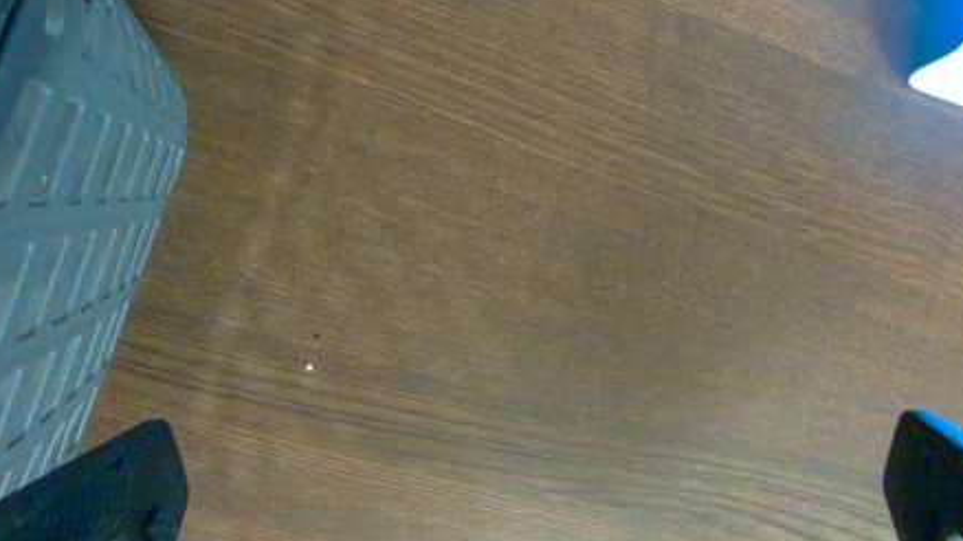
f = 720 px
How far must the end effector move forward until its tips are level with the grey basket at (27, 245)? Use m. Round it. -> Approximately 0.07 m
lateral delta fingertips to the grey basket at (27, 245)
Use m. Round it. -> Left: 0.12 m
